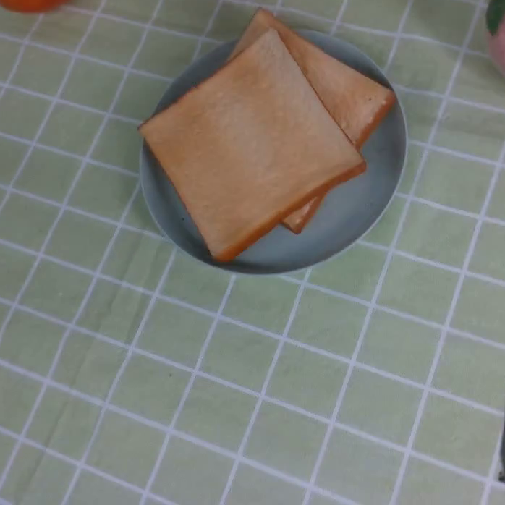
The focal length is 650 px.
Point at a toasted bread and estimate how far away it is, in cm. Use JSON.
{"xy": [250, 145], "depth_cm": 42.7}
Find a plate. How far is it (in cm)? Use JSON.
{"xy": [286, 250], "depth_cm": 43.9}
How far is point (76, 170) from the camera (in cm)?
49.5
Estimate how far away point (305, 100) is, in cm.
41.9
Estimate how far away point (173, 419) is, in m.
0.423
